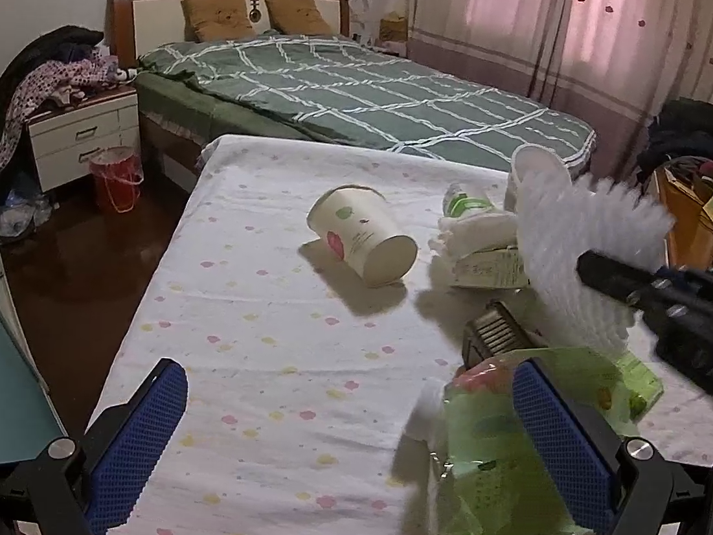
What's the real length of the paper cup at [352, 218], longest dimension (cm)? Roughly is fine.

10 cm.

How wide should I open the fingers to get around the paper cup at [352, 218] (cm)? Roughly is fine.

6 cm.

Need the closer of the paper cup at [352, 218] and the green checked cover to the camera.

The paper cup.

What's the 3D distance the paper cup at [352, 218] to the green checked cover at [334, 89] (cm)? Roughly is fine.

147 cm.

